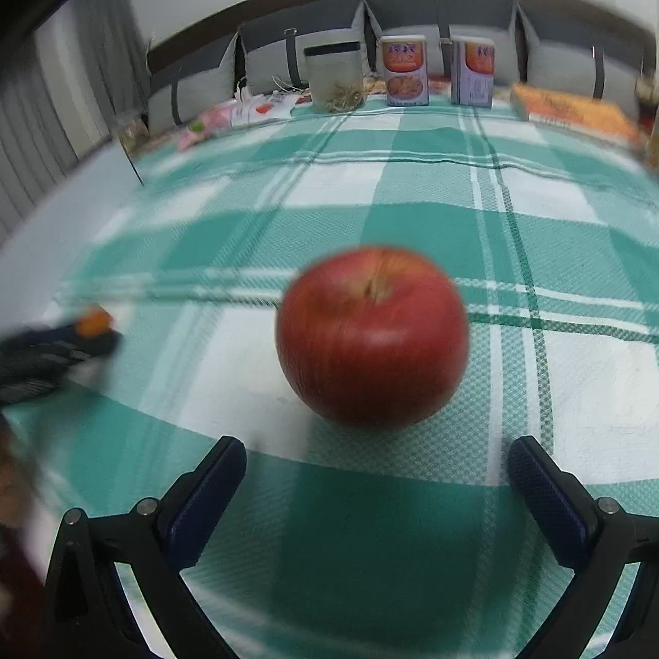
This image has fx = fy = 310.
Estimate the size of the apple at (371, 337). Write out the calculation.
Real size ≈ 6.0 cm
Endpoints: (275, 337), (469, 337)
Apparent size = 469 - 275 = 194 px
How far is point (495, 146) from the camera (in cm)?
25.8
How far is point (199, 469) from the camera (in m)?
0.082
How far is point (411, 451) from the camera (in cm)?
11.7
